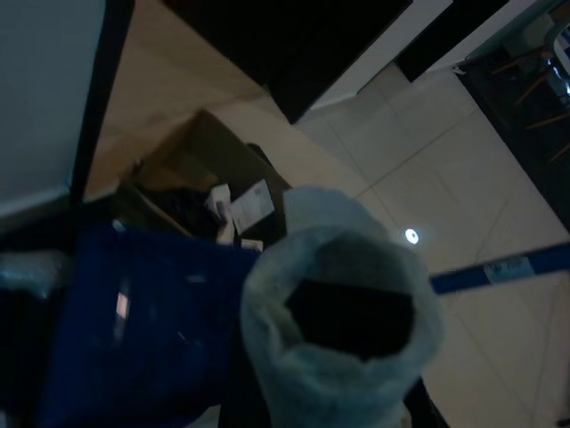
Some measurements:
Query: please estimate depth for the surface at <104, 37>
Use inches. Roughly is fine.
Result: 14 inches or so.
Query: What's the distance to the surface at <237, 69> from the camera position? Use inches. Roughly is fine.
Result: The surface at <237, 69> sits about 45 inches away.
Query: Does the camera see the surface at <20, 179> at a greater distance than the surface at <171, 175>? Reply YES or NO.
Result: NO
Query: which is deeper the surface at <206, 196> or the surface at <233, 90>
Result: The surface at <233, 90> is more distant.
Query: Camera distance of the surface at <49, 13>? Use inches. Roughly is fine.
Result: Its depth is about 12 inches.
Query: What distance is there between the surface at <237, 69> and the surface at <104, 37>? Use inches. Roughly is fine.
Result: About 32 inches.
